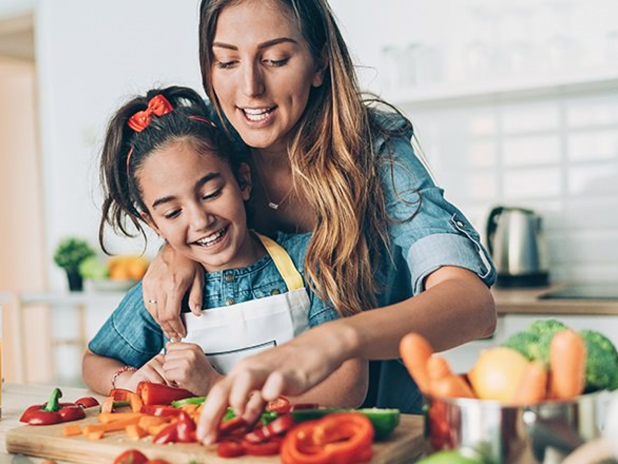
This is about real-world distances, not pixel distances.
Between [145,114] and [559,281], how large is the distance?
2086 mm

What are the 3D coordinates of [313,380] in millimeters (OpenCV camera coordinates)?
(5, 175, 974)

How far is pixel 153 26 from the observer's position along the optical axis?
4.12m

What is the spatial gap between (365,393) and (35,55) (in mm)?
4371

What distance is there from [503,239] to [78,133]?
238cm

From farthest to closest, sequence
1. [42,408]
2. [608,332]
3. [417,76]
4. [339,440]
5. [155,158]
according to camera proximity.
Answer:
[417,76]
[608,332]
[155,158]
[42,408]
[339,440]

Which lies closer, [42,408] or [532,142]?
[42,408]

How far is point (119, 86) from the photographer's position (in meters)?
4.22

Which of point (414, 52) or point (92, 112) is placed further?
point (92, 112)

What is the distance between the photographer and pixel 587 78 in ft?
9.46

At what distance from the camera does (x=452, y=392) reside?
876 mm

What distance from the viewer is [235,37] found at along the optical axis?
58.2 inches

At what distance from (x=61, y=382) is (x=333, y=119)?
3.23 meters

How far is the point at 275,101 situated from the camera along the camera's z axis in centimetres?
149

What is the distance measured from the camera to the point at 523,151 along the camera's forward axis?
3.30m

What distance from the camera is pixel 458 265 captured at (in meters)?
1.37

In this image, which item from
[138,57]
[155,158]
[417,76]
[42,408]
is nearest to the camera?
[42,408]

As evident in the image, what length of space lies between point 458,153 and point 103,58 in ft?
6.42

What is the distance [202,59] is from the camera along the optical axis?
1557mm

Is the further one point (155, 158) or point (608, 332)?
point (608, 332)

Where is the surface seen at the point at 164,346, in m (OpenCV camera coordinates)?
(-0.29, 0.23, 1.69)

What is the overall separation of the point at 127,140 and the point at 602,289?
202 centimetres

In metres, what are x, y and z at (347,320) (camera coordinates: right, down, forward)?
(0.05, 0.11, 1.07)
